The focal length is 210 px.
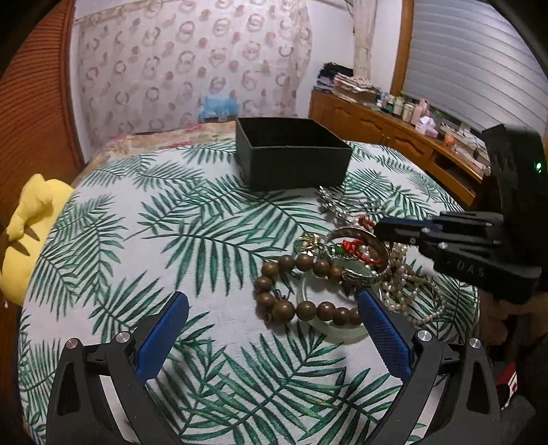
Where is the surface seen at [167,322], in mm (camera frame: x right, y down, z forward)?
(-49, 41, 82)

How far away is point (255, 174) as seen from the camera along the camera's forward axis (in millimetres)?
223

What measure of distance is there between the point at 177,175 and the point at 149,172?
52mm

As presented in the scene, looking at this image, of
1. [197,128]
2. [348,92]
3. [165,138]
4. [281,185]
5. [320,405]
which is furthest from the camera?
[348,92]

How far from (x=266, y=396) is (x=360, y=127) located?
5.890 ft

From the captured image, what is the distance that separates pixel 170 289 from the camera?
0.482ft

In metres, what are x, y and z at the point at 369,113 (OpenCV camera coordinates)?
(0.736, -0.928, 1.323)

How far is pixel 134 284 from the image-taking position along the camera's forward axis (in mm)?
143

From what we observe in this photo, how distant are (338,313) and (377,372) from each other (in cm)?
5.7

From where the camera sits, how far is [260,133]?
30.5 cm

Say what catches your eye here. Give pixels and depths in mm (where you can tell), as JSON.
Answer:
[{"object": "bangle", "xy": [360, 253]}, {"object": "cloth", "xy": [171, 240], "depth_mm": 181}]

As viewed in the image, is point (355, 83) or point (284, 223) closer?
point (284, 223)

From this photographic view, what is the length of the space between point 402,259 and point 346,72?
7.307 feet

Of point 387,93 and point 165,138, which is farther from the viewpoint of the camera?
point 387,93

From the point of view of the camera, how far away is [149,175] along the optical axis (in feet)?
0.848

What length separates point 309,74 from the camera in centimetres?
175.8

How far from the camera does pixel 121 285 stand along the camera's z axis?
0.140m

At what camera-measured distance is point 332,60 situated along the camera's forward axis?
164.4 centimetres
